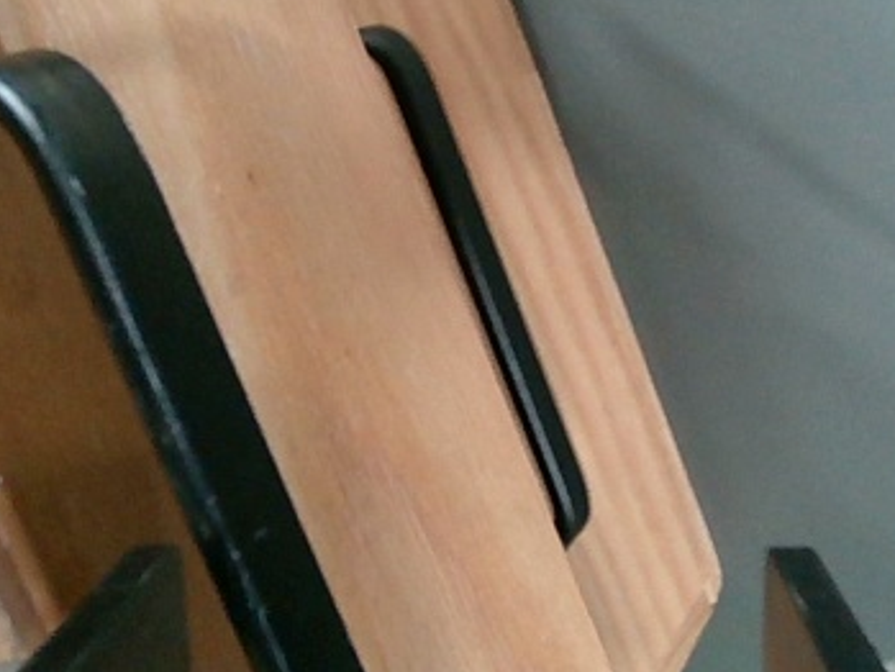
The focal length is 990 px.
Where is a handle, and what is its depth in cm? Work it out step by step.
Position in the image: (414, 85)
Edges: (384, 26), (583, 526)
Apparent span = sqrt((583 - 384)^2 + (526 - 26)^2) = 538 px
Physical span ≈ 16.1 cm
Distance from the camera = focal length * physical span / apparent span = 990 * 16.1 / 538 = 29.6 cm
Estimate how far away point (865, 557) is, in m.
0.396
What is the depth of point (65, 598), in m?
0.157
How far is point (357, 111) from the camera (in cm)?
24.1
